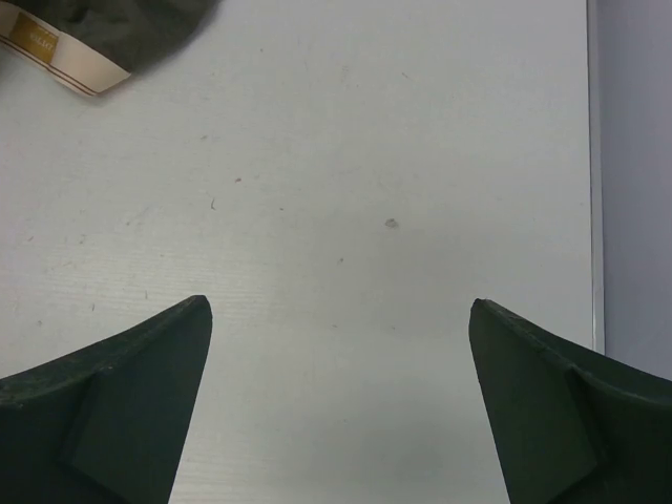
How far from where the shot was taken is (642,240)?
0.396 metres

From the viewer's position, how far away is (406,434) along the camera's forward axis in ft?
1.137

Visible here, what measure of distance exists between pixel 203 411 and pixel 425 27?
38.4 centimetres

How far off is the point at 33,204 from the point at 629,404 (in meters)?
0.404

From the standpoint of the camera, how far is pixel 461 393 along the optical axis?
0.357m

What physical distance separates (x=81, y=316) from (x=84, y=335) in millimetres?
14

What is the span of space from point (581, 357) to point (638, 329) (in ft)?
1.193

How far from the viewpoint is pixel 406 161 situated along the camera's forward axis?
394 mm

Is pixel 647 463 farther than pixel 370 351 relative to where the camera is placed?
No

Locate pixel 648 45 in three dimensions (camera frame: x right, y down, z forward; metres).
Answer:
(0.296, -0.195, 0.418)

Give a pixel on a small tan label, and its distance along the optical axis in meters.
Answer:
(33, 38), 0.372 meters

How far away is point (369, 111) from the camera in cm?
39.9

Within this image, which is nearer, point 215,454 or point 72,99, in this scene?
point 215,454

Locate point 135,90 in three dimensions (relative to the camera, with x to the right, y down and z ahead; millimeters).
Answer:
(-166, -134, 381)

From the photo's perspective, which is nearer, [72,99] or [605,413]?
[605,413]

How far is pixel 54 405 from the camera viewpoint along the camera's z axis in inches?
2.74

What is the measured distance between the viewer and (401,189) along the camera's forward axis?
1.272ft

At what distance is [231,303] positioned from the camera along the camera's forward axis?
1.160 ft
